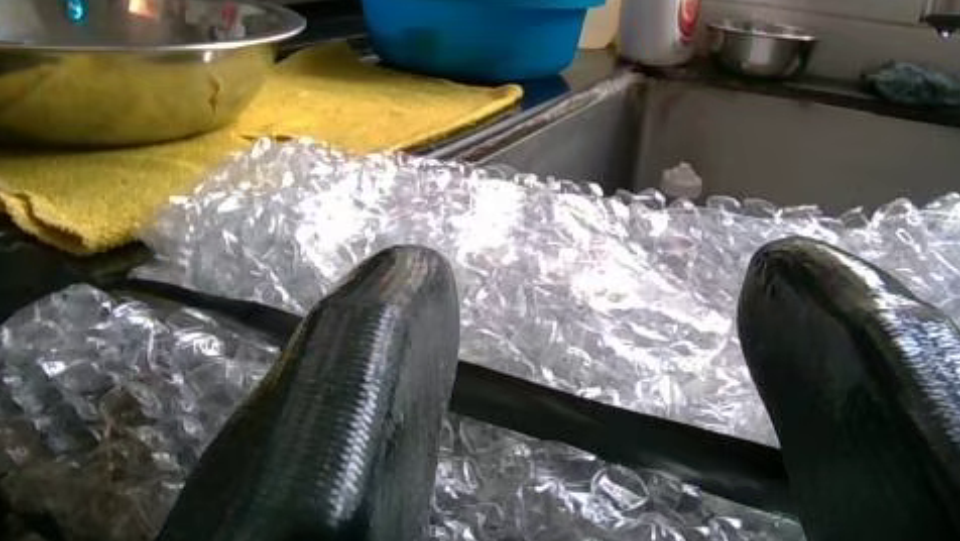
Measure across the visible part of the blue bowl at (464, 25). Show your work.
Real size ≈ 12.9 cm
Opposite edges: (365, 15), (578, 37)
Apparent size = sqrt((578 - 365)^2 + (37 - 15)^2) = 214 px
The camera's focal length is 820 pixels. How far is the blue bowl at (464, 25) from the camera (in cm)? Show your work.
Distance = focal length * real size / apparent size = 820 * 12.9 / 214 = 49.4 cm
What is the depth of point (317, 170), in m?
0.217
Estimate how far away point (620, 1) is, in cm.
60.6
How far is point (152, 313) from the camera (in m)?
0.172
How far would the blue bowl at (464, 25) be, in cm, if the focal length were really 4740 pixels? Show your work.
Distance = focal length * real size / apparent size = 4740 * 12.9 / 214 = 285.7 cm
